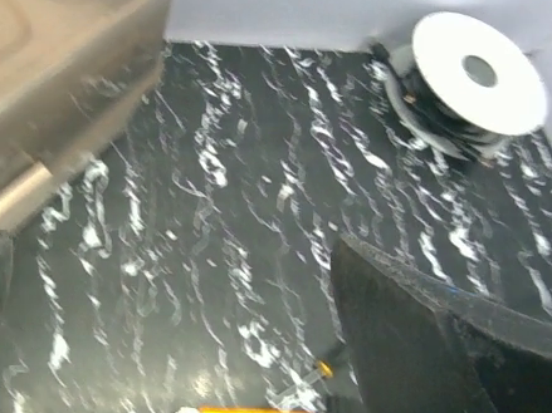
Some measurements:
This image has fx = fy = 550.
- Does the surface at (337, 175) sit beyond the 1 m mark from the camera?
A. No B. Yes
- A.
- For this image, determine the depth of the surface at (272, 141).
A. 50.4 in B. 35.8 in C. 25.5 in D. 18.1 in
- C.
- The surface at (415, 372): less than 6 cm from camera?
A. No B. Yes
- A.
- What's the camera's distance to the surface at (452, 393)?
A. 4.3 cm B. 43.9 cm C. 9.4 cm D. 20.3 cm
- C.
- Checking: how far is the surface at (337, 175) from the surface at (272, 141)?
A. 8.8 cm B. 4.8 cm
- A.
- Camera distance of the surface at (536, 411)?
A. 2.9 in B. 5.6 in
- A.
